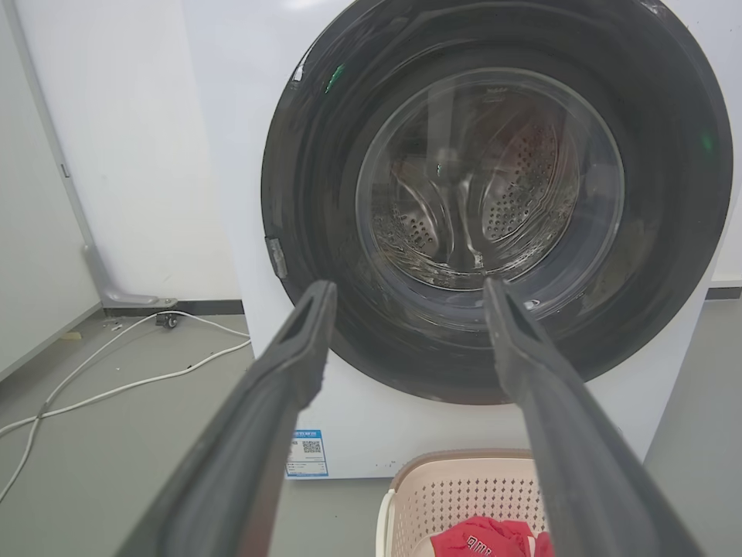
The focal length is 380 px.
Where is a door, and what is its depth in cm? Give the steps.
Location: (668, 193)
Endpoints: (261, 202), (728, 202)
Apparent span = 728 - 261 = 467 px
Physical span: about 49.3 cm
Distance from the camera = focal length * physical span / apparent span = 380 * 49.3 / 467 = 40.1 cm
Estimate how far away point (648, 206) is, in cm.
41.2
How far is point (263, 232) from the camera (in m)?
0.445
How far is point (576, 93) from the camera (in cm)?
37.7
